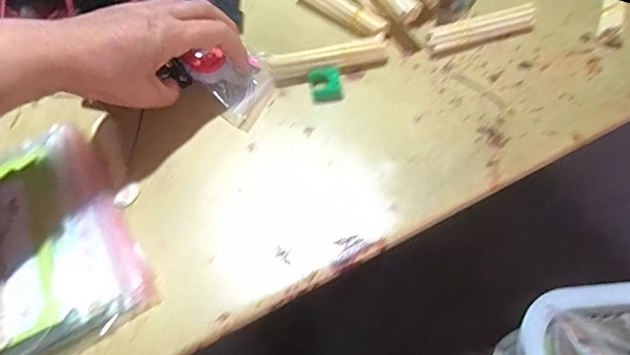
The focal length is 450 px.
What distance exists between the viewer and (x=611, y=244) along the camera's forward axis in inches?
37.76

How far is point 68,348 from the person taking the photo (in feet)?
0.971

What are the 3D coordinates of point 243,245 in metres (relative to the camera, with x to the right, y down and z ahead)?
(-0.050, 0.048, 0.326)

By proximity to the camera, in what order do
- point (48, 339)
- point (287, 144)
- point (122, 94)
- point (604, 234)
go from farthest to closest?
point (604, 234), point (287, 144), point (122, 94), point (48, 339)

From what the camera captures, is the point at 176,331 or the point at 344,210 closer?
the point at 176,331

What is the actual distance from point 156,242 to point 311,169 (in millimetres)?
125

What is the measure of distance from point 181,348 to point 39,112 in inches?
9.79

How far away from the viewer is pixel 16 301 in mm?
298

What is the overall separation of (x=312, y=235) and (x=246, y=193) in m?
0.063

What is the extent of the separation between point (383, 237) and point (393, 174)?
5.3 centimetres

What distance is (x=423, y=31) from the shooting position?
41.4 centimetres

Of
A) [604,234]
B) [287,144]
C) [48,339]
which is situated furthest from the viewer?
[604,234]

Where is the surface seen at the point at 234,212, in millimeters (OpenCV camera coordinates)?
(-59, 26, 341)

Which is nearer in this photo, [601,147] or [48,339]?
[48,339]

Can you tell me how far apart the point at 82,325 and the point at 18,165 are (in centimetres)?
14.1

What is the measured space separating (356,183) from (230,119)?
11.9 cm

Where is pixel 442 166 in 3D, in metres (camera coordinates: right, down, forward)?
(0.098, -0.009, 0.343)

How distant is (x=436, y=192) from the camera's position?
331mm

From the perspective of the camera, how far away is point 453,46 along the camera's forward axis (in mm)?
395

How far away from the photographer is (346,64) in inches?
15.52

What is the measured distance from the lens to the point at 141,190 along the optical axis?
0.355 m

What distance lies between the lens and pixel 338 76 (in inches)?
15.18

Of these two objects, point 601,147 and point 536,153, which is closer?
point 536,153
